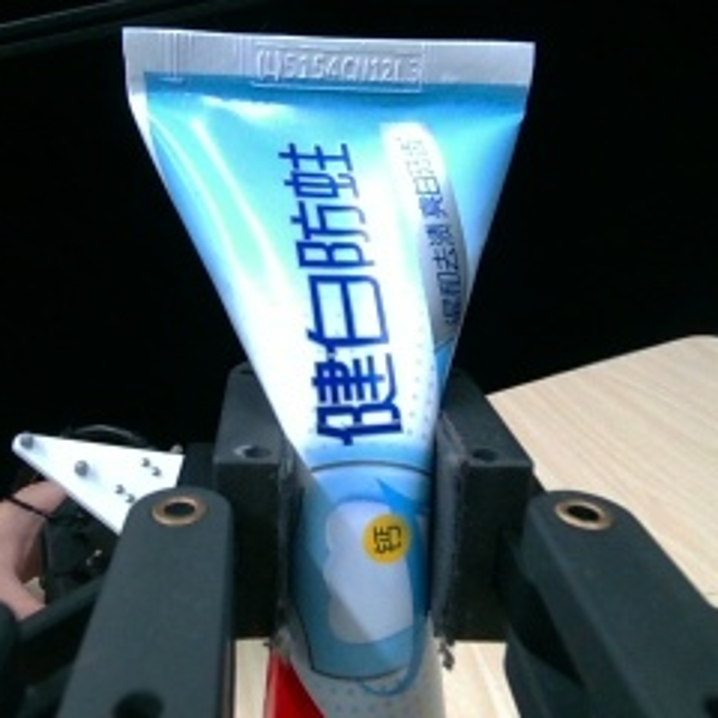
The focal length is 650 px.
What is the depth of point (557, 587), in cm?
6.1
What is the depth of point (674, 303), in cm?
118.4
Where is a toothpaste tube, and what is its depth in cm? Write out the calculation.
Location: (330, 142)
Endpoints: (302, 674), (327, 40)
Size in the image = √((327 − 302)² + (674 − 40)²) = 634 px
True size ≈ 8.4 cm
Distance from the camera = focal length × true size ÷ size in the image = 650 × 8.4 ÷ 634 = 8.6 cm
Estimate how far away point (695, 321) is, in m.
1.22
